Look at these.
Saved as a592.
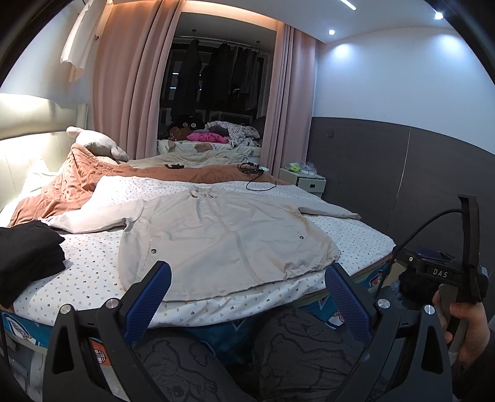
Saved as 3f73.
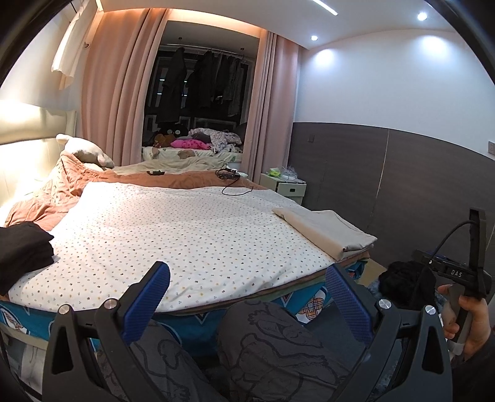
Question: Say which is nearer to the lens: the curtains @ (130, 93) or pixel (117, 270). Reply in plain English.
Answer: The nearer one is pixel (117, 270).

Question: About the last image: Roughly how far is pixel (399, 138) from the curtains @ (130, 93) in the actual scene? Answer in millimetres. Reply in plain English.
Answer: Close to 2453 millimeters.

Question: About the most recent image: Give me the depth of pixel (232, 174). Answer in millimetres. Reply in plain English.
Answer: Approximately 1351 millimeters.

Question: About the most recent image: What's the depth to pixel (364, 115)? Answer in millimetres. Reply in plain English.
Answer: I'd say 1393 millimeters.

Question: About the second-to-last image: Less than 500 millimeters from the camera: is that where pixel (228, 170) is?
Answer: no

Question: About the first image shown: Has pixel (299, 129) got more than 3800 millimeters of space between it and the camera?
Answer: no

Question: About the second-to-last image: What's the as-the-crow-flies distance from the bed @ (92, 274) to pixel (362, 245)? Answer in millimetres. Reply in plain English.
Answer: I'd say 803 millimeters.

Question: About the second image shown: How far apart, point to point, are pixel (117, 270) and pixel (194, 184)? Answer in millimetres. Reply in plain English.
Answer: It's about 846 millimeters.

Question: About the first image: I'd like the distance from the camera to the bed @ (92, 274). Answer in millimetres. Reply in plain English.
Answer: Somewhere near 322 millimeters.

